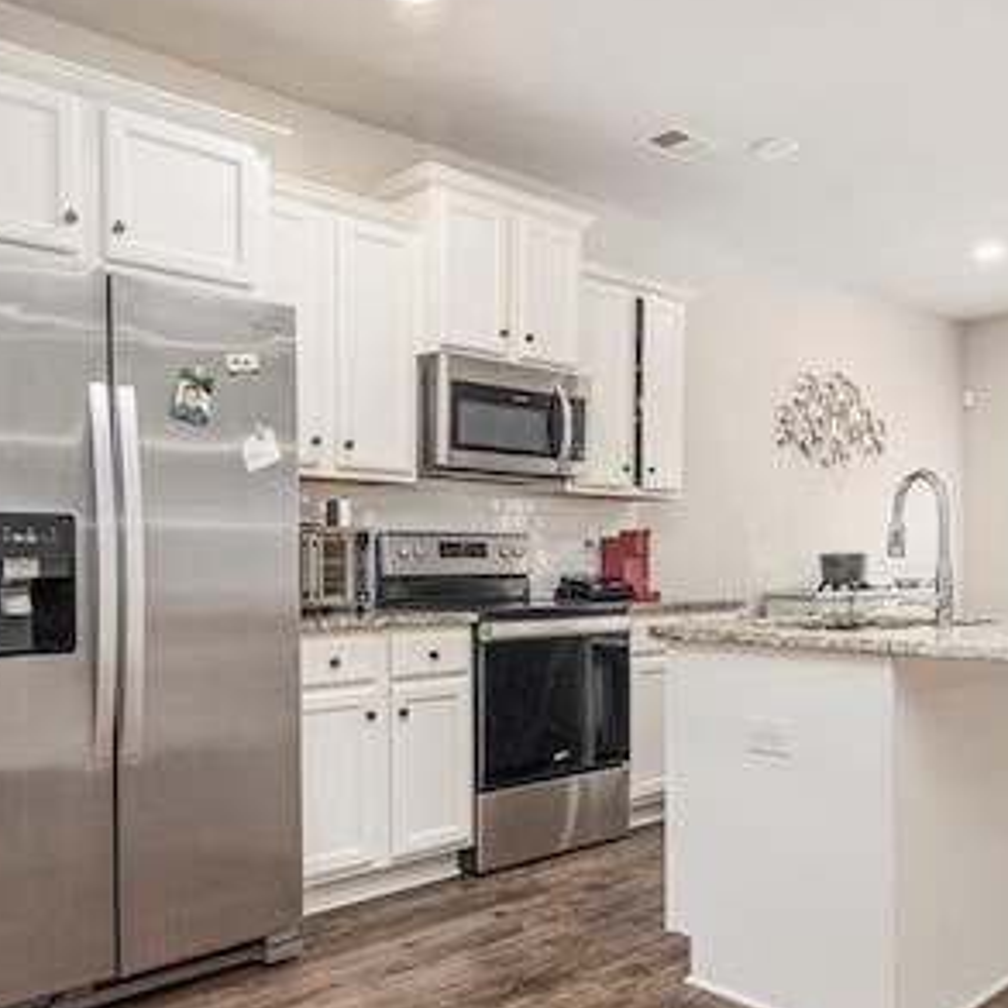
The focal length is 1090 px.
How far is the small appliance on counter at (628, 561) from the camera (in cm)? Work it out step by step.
Edge pixels: (638, 527), (638, 602)
True size ≈ 33.7 cm
Size in pixels = 602 - 527 = 75 px
Distance from the camera = focal length × true size / size in pixels = 1090 × 33.7 / 75 = 489.8 cm
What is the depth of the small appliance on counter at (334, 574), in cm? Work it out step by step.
Edge pixels: (334, 526), (334, 612)
True size ≈ 29.8 cm
Size in pixels = 612 - 526 = 86 px
Distance from the camera = focal length × true size / size in pixels = 1090 × 29.8 / 86 = 377.7 cm
